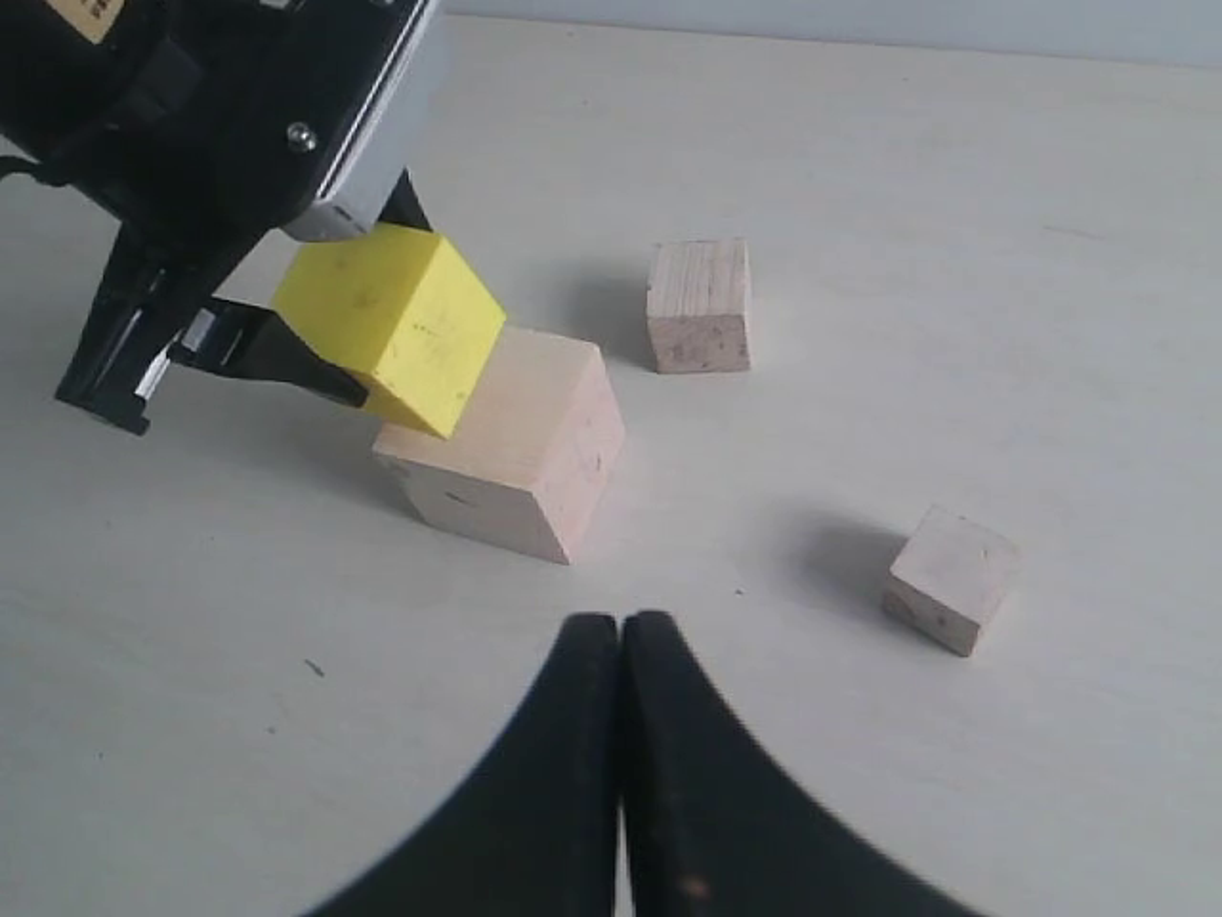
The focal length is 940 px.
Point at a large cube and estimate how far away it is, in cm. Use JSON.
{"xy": [516, 482], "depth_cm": 39.4}
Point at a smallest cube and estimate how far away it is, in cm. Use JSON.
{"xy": [957, 568], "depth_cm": 37.9}
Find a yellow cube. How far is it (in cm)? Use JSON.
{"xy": [388, 304], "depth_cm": 32.4}
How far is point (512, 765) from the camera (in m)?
0.08
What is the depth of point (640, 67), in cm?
65.1
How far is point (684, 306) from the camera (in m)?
0.47
